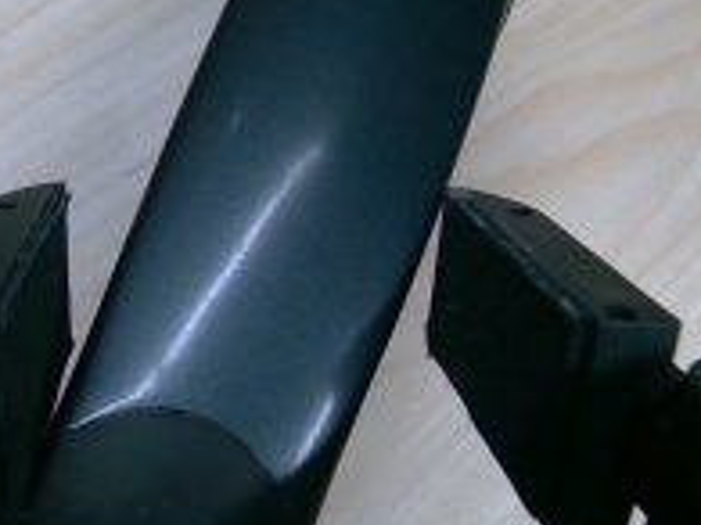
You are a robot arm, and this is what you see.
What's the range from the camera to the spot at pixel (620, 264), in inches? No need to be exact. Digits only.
8
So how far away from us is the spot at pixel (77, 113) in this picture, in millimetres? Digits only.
173
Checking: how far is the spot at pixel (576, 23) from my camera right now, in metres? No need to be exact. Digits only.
0.21
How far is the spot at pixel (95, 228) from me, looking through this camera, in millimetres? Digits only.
168
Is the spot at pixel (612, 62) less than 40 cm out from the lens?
yes
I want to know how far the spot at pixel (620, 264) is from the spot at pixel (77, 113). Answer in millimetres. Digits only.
130
